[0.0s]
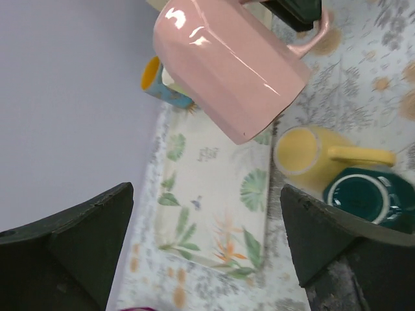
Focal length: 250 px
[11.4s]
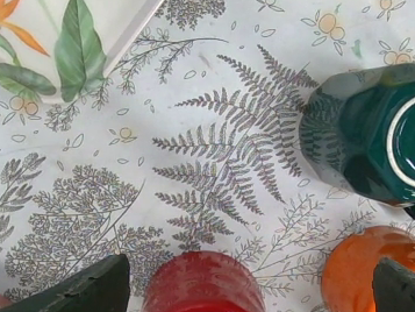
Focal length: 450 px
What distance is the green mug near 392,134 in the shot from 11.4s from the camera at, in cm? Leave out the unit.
20.7
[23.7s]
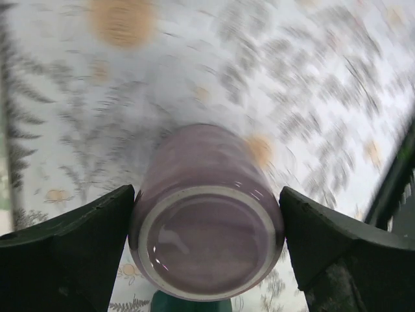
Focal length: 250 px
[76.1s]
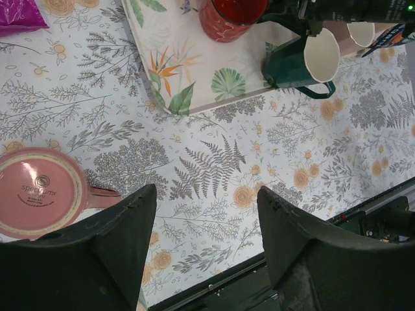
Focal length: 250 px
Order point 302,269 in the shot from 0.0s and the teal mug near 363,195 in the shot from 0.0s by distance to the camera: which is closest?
point 302,269 in the shot from 0.0s
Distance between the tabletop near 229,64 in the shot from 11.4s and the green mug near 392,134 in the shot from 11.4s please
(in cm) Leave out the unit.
13.9
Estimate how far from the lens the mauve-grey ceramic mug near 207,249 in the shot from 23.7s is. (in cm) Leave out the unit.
11.7
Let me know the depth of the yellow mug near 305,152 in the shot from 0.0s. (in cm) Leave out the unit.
26.9
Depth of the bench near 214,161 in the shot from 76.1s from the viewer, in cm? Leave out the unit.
43.9
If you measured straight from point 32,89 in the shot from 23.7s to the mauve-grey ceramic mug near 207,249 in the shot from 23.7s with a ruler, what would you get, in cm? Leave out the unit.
17.8
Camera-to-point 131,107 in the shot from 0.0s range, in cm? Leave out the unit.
69.4
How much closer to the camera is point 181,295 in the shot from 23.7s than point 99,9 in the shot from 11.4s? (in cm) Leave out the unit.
18.1
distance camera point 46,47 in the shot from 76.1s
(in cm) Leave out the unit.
33.6
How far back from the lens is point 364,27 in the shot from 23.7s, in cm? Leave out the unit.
18.2
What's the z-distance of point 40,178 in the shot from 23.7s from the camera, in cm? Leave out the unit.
20.8
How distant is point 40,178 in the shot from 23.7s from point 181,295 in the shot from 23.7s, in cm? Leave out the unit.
15.9
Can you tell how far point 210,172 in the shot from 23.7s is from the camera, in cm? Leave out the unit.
11.2
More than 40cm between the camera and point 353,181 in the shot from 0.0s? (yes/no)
no
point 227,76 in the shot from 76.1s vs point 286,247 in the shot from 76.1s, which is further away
point 227,76 in the shot from 76.1s
